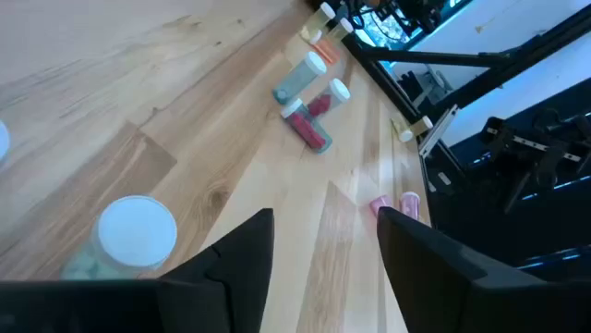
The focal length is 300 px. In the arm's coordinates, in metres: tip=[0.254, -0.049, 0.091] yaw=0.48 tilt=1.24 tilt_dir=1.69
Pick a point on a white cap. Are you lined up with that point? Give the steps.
White cap: pixel (136, 227)
Where the gripper would land, going straight down: (183, 294)
Offset right in the image: about -0.051 m
Offset up in the image: about -0.005 m, after correcting for the viewing angle (in raw pixels, the point is above the landing spot)
Image right, in the arm's axes = (cos(yaw), sin(yaw)) = (cos(0.48), sin(0.48)) = (0.887, 0.462)
Image up, in the arm's axes = (-sin(yaw), cos(yaw)) = (-0.462, 0.887)
Move = offset right * image right + offset up * image up = -0.051 * (0.887, 0.462) + (-0.005) * (-0.462, 0.887) = (-0.043, -0.028) m
Target = tip + move = (0.254, -0.049) + (-0.043, -0.028) = (0.211, -0.077) m
Length of the move = sqrt((-0.043)^2 + (-0.028)^2) = 0.051 m
Lined up (within 0.02 m)? 0.051 >= 0.02, so no
